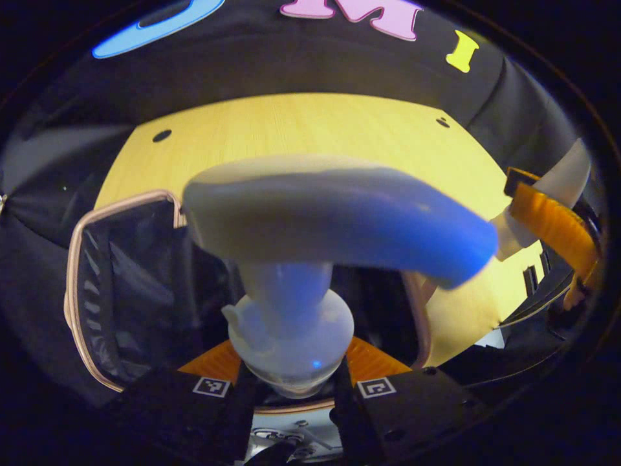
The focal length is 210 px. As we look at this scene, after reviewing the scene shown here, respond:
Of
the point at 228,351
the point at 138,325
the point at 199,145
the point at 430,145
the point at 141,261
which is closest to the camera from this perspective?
the point at 228,351

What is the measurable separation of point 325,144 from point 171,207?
0.323 m

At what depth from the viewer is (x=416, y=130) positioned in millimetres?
476

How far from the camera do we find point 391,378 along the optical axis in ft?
0.201

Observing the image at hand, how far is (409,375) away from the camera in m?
0.060

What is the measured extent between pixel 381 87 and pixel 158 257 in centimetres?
71.7

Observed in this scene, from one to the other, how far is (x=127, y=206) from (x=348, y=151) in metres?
0.410

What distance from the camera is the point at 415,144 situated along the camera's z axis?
442mm

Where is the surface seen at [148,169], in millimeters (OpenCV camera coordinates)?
(-339, -155, 324)

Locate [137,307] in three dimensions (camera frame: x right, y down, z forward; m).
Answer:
(-0.202, 0.099, 0.167)

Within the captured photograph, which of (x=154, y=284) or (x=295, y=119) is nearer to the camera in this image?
(x=154, y=284)

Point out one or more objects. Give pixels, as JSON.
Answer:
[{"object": "white pump bottle", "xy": [297, 323]}, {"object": "open suitcase", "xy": [77, 284]}]

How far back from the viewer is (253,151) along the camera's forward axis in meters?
0.368

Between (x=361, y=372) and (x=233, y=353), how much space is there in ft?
0.224

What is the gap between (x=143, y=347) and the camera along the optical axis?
14.4cm

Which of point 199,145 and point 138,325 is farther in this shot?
point 199,145

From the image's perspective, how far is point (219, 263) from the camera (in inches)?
8.23

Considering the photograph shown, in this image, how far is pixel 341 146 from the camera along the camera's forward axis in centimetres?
40.1
